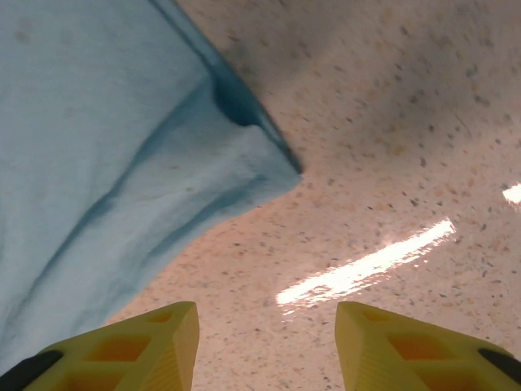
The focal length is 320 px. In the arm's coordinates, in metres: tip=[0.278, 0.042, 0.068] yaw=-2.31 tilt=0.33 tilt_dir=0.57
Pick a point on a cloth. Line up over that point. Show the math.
Cloth: pixel (136, 142)
Spot straight below the gripper: (308, 225)
Offset right in the image: about -0.090 m
Offset up in the image: about 0.035 m
Image right, in the arm's axes = (cos(yaw), sin(yaw)) = (cos(-2.31), sin(-2.31)) = (-0.674, -0.739)
Image up, in the arm's axes = (-sin(yaw), cos(yaw)) = (0.739, -0.674)
Move = offset right * image right + offset up * image up = -0.090 * (-0.674, -0.739) + 0.035 * (0.739, -0.674) = (0.087, 0.043) m
Target = tip + move = (0.278, 0.042) + (0.087, 0.043) = (0.365, 0.085) m
Distance to move = sqrt(0.087^2 + 0.043^2) = 0.097 m
Already lined up (within 0.02 m)? 0.097 >= 0.02, so no
